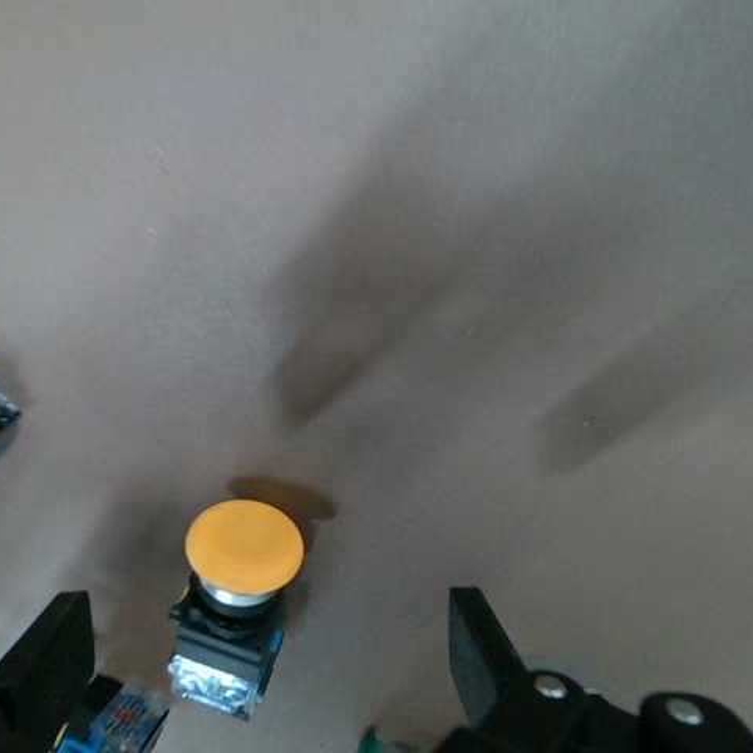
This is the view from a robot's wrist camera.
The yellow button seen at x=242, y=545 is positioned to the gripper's left.
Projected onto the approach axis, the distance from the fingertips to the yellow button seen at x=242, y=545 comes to 3 cm.
